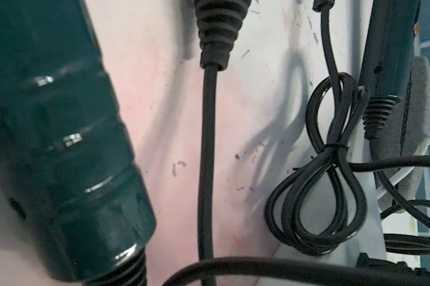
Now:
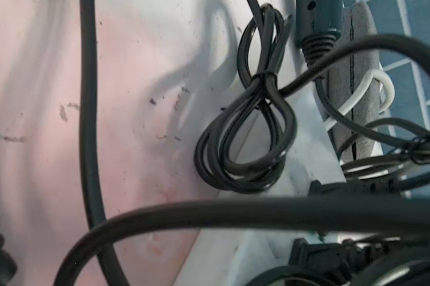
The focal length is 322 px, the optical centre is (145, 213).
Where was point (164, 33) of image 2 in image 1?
[253, 93]
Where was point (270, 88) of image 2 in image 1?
[341, 159]
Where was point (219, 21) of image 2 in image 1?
[296, 77]
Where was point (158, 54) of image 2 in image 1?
[247, 113]
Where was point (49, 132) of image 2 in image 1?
[163, 186]
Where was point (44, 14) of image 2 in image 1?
[172, 84]
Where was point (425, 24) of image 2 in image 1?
out of view
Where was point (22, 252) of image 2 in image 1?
out of view
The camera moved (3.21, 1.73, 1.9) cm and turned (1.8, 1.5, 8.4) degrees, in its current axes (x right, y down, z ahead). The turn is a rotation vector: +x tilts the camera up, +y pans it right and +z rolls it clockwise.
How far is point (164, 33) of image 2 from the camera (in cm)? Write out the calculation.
Same point in image 1: (253, 93)
Lens distortion: small, but non-square pixels can throw off triangulation
Estimated depth ≈ 14.0 cm
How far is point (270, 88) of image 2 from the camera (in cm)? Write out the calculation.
Same point in image 1: (341, 159)
Lens distortion: small, but non-square pixels can throw off triangulation
Estimated depth ≈ 14.1 cm
